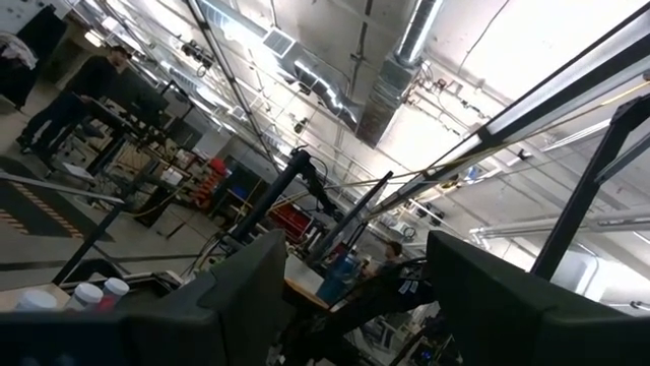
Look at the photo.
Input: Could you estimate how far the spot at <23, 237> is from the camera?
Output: 186.8 cm
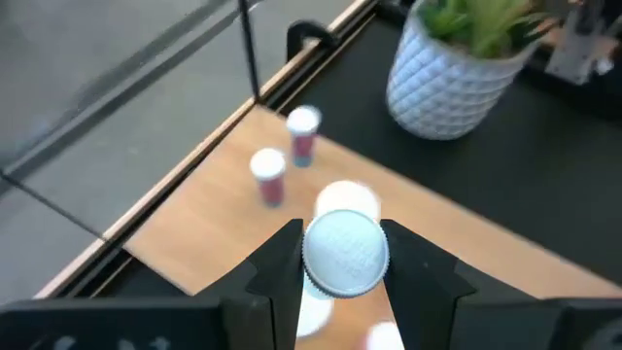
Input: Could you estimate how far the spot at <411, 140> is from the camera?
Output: 40.4 cm
